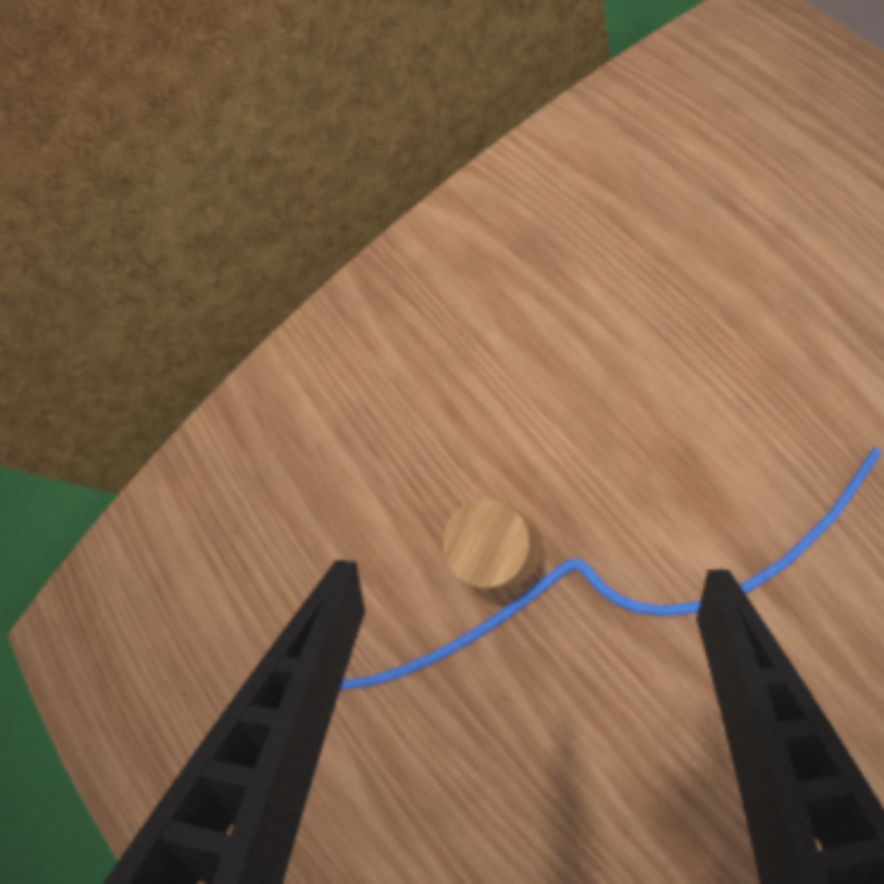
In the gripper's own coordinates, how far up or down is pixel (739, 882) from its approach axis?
31.4 centimetres down

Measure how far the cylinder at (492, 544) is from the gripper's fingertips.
22.4 centimetres

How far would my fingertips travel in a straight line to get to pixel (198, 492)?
41.3 centimetres

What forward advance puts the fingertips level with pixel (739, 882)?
6.0 centimetres

